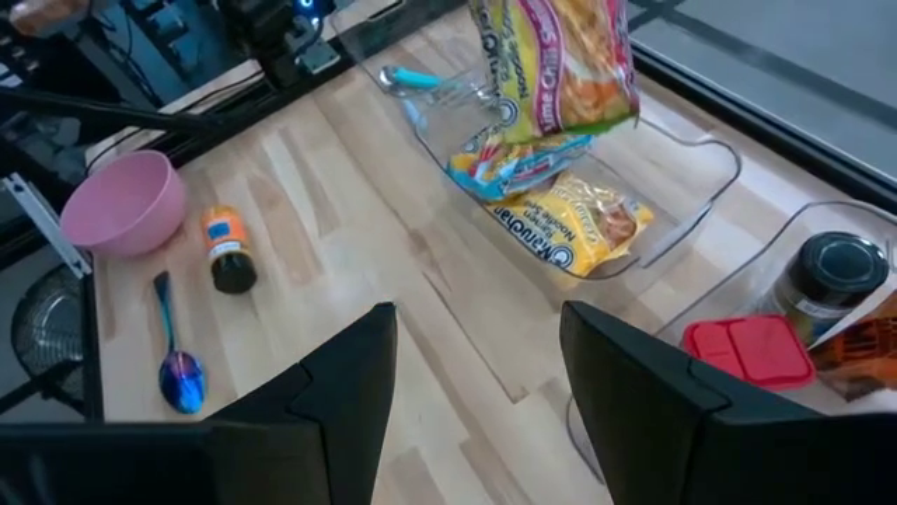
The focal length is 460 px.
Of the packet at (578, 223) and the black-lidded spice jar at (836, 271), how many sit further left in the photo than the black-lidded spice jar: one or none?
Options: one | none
one
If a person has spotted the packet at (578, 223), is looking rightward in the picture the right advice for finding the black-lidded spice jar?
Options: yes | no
yes
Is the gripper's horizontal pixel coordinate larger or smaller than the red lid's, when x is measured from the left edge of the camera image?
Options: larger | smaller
smaller
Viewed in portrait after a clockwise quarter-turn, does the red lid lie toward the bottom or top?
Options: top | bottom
bottom
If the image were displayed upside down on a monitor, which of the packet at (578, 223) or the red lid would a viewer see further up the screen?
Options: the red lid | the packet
the red lid
